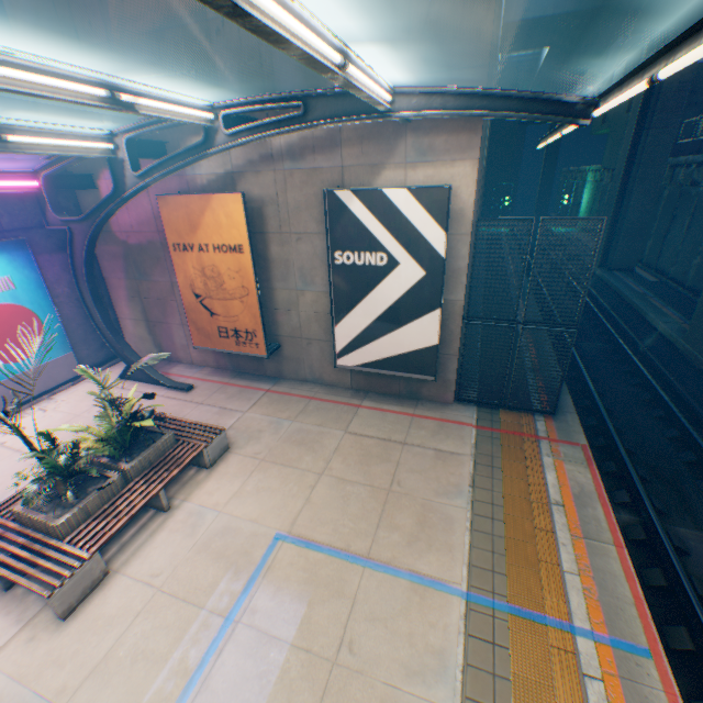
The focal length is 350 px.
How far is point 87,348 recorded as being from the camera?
11.9 meters

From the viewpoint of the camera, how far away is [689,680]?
5.29 meters

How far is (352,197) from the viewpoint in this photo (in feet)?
24.7

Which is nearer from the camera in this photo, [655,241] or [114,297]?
[114,297]

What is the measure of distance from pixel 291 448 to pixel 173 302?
22.4 ft

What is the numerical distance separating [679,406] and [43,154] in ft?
59.2

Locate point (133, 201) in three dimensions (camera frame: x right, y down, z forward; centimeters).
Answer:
(-651, -448, 1050)

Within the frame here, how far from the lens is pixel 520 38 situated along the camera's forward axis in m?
19.9

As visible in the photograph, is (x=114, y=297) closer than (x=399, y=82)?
No

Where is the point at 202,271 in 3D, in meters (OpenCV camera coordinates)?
(-4.09, -2.19, 9.66)

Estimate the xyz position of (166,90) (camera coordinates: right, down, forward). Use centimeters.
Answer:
(-461, -650, 876)

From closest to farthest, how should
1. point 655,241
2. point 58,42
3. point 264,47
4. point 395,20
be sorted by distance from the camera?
point 395,20 → point 264,47 → point 58,42 → point 655,241

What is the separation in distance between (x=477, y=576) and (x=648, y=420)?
9.00 meters

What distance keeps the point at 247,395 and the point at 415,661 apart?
7675 millimetres

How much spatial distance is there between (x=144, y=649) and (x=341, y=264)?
7.49 meters

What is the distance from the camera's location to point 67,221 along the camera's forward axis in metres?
9.65

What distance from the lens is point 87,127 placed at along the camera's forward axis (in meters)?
9.96

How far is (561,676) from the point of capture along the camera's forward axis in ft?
14.5

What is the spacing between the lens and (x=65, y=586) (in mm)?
5133

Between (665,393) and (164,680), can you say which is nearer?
(164,680)

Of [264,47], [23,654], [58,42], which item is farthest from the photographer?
[58,42]

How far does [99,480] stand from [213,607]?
127 inches

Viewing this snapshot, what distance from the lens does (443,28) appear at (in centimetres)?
653
